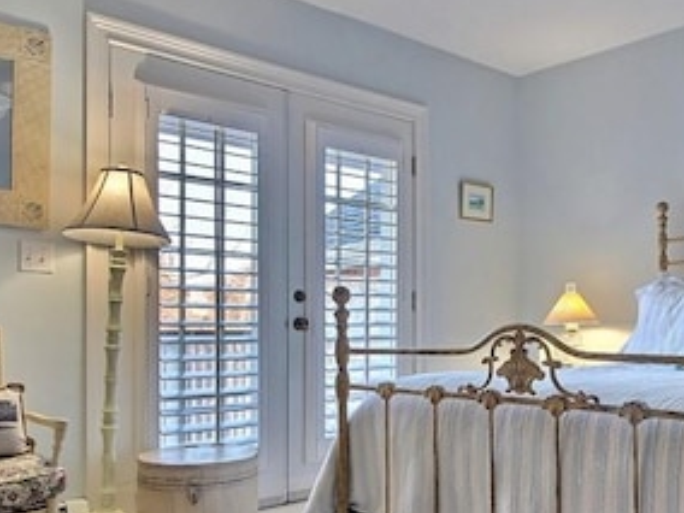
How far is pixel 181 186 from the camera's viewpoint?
129 inches

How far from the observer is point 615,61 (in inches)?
164

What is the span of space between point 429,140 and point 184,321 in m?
1.83

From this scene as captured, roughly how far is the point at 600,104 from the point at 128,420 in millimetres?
3100

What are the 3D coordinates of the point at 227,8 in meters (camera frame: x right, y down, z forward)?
(-0.50, -1.11, 3.54)

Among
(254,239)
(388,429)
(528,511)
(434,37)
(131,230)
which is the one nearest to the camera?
(528,511)

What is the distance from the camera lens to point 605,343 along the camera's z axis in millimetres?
4010

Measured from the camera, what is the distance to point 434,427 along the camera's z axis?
2.02 meters

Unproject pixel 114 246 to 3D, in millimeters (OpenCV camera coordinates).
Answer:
(-874, -20, 2981)

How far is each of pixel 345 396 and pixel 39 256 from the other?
1373 millimetres

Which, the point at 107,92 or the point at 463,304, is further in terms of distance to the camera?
the point at 463,304

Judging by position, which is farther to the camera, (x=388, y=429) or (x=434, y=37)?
(x=434, y=37)

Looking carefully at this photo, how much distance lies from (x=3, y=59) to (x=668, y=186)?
3150 millimetres

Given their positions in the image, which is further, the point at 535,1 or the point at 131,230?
the point at 535,1

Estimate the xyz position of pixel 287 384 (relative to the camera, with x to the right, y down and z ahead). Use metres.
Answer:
(-0.25, 0.62, 3.47)

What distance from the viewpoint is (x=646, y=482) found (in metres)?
1.47

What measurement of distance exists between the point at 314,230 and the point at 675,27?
2.22m

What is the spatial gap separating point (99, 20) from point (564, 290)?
2766mm

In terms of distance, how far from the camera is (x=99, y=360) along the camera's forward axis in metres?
2.99

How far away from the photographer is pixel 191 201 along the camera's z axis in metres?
3.29

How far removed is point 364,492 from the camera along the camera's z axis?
2.24 metres

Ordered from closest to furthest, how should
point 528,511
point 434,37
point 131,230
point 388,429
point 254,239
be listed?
1. point 528,511
2. point 388,429
3. point 131,230
4. point 254,239
5. point 434,37

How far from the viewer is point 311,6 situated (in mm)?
3807
